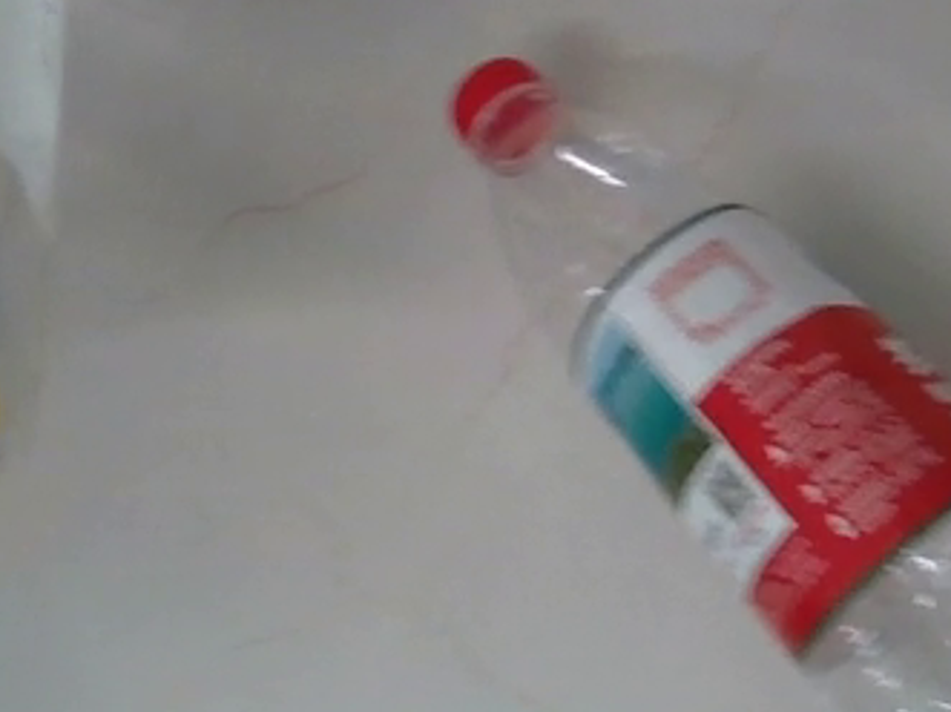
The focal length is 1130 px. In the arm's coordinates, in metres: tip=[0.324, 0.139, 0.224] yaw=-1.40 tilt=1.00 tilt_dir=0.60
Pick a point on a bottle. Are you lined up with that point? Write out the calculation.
Bottle: pixel (869, 515)
Spot straight below the gripper: (930, 688)
Offset right in the image ≈ -0.005 m
Offset up in the image ≈ 0.033 m
Image right, in the arm's axes = (cos(yaw), sin(yaw)) = (cos(-1.40), sin(-1.40)) = (0.170, -0.985)
Image up, in the arm's axes = (-sin(yaw), cos(yaw)) = (0.985, 0.170)
Move = offset right × image right + offset up × image up = -0.005 × (0.170, -0.985) + 0.033 × (0.985, 0.170) = (0.032, 0.011) m
Target = tip + move = (0.324, 0.139) + (0.032, 0.011) = (0.356, 0.150) m
Length of the move = √(0.032² + 0.011²) = 0.034 m
Lined up (within 0.02 m)? 0.034 ≥ 0.02, so no
